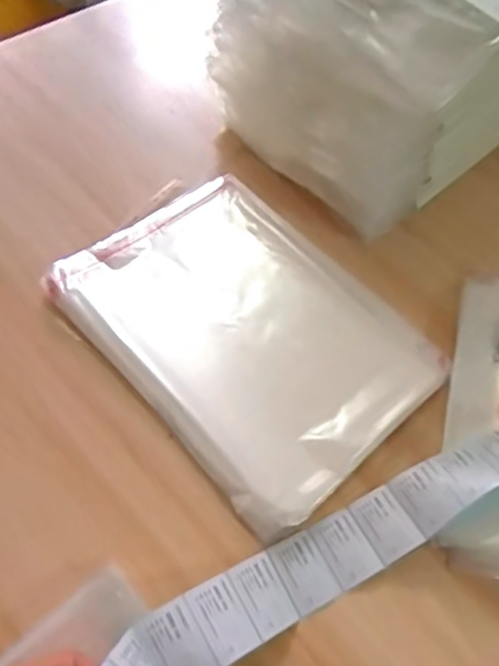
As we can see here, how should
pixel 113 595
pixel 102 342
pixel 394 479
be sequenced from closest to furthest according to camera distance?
pixel 113 595
pixel 394 479
pixel 102 342

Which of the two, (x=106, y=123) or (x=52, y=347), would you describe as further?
(x=106, y=123)

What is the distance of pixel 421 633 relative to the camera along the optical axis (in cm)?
49.6

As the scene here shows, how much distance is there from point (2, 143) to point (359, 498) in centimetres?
61.6

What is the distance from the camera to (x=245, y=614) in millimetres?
478

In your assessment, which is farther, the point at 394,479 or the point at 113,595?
the point at 394,479

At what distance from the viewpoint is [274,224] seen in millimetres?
710

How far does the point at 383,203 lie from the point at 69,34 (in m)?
0.554

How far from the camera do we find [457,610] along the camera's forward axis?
505 millimetres

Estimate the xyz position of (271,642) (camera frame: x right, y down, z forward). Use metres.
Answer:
(0.017, 0.246, 0.483)

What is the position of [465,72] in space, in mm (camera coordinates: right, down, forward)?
(186, -224, 530)

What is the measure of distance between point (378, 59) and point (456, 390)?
32.2 cm

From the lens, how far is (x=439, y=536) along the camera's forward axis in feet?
1.742

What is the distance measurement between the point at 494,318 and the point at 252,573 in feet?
1.170

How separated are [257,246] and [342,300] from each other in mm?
113

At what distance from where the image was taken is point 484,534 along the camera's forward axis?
52.3cm

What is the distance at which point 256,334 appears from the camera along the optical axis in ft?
2.043

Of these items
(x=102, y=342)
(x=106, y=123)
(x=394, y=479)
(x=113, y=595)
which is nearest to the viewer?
(x=113, y=595)

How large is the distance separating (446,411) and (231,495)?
0.730 ft

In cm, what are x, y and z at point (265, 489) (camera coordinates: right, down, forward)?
(1.4, 13.6, 53.0)

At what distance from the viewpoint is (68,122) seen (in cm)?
79.5

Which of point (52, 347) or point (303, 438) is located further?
point (52, 347)

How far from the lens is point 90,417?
0.588m
